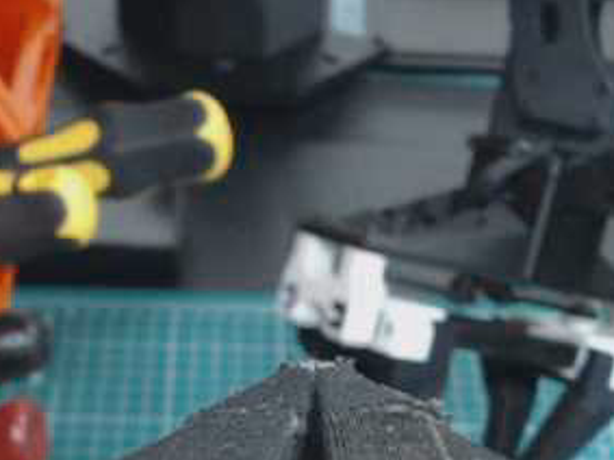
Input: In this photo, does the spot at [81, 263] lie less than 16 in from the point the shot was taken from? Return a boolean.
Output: False
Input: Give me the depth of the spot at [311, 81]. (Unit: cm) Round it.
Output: 80 cm
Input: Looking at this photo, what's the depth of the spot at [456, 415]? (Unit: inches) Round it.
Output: 24 in
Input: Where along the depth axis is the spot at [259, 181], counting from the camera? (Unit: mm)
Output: 745 mm
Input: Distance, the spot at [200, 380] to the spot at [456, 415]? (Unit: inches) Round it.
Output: 5 in
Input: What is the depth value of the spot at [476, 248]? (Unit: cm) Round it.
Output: 45 cm
